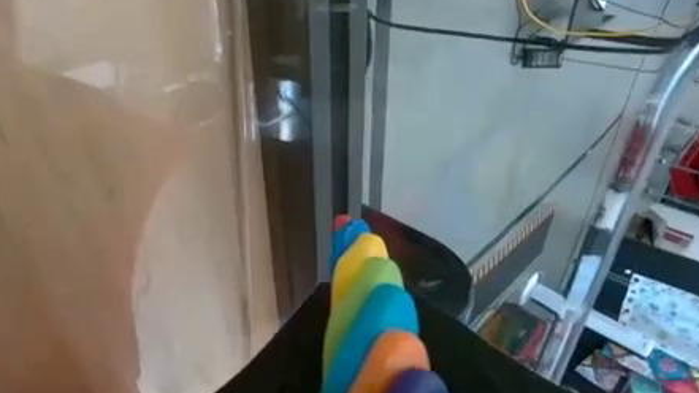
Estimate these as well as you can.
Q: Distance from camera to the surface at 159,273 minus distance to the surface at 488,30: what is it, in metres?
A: Approx. -1.91 m.
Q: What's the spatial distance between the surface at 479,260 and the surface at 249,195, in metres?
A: Approx. 2.94 m.
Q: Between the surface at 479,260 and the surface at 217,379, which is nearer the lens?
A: The surface at 217,379.
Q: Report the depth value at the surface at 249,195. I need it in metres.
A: Approx. 0.14 m.
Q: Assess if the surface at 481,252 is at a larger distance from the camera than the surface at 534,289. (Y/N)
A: N.
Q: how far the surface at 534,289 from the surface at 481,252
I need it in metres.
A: Approx. 1.50 m.
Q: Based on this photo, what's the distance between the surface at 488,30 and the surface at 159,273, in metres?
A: Approx. 2.10 m.
